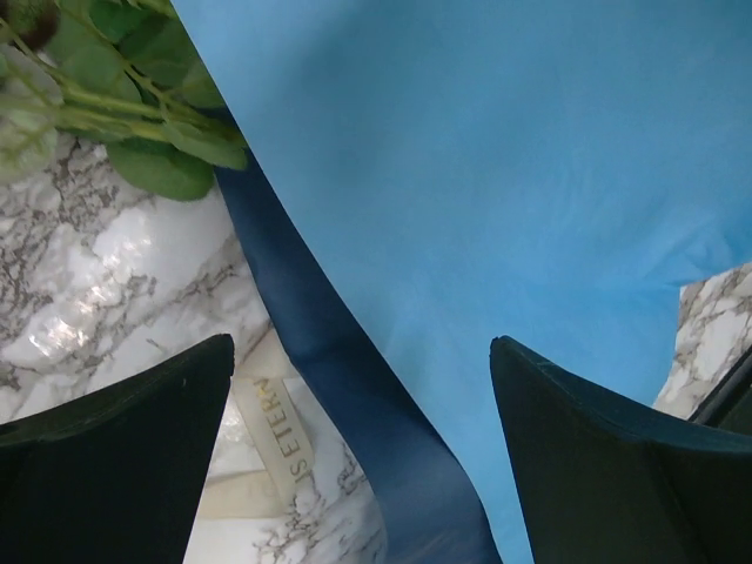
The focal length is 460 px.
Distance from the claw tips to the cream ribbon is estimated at 15 centimetres.
